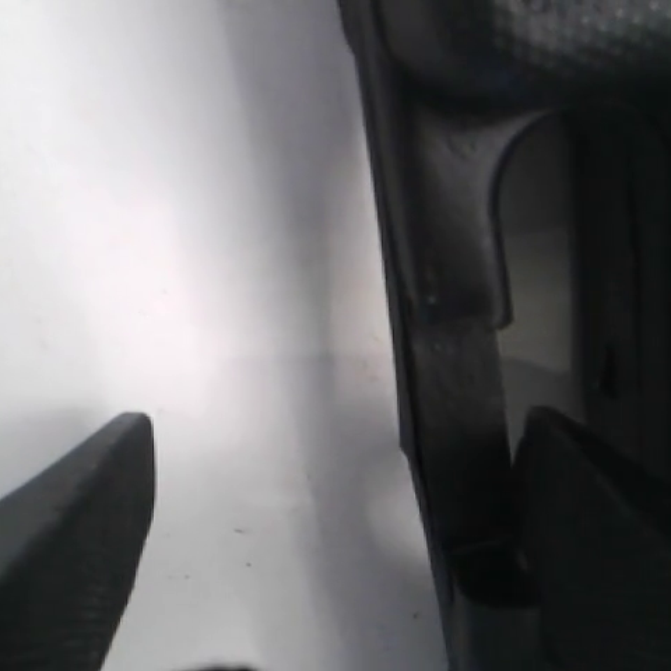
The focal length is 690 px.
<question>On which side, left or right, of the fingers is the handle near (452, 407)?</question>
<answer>Right</answer>
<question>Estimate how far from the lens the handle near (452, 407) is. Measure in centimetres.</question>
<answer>Approx. 10.6 centimeters</answer>
